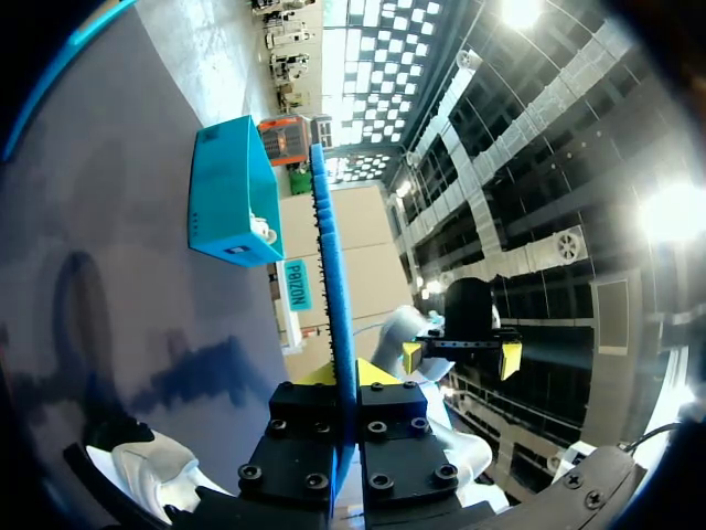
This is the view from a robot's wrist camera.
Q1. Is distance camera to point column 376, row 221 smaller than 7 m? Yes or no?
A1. yes

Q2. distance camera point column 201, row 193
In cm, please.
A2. 38.7 cm

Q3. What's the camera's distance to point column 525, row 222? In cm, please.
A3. 384.0 cm

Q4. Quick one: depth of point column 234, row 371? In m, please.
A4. 0.474 m

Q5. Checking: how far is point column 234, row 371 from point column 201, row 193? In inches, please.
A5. 16.1 in

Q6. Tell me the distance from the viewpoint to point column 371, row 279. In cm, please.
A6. 249.3 cm

